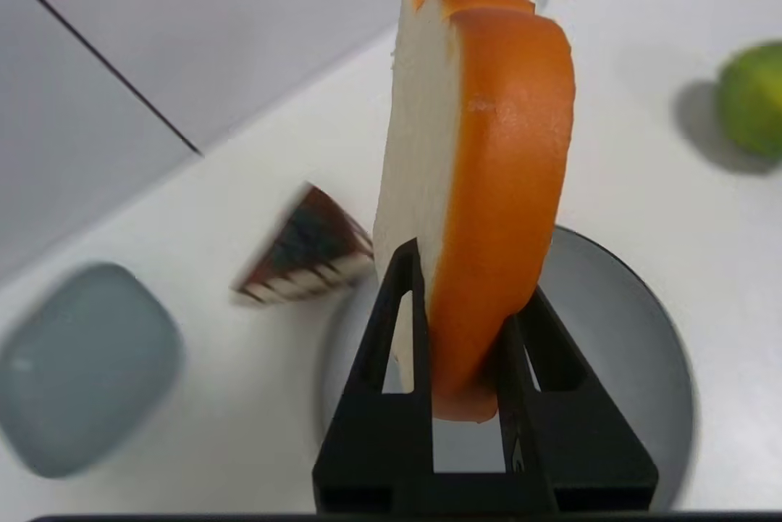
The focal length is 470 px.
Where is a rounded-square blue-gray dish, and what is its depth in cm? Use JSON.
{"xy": [83, 367], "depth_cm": 35.6}
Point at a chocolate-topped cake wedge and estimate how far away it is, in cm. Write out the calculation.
Position in the image: (305, 249)
Endpoints: (271, 240), (338, 289)
Span in pixels = sqrt((338 - 271)**2 + (289 - 240)**2) = 83 px
Real span ~ 5.9 cm
Distance from the camera = focal length * real span / span in pixels = 470 * 5.9 / 83 = 33.4 cm
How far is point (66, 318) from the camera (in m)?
0.37
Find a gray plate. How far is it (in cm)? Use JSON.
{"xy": [623, 348], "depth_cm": 28.6}
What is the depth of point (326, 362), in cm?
31.3
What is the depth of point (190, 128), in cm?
39.7
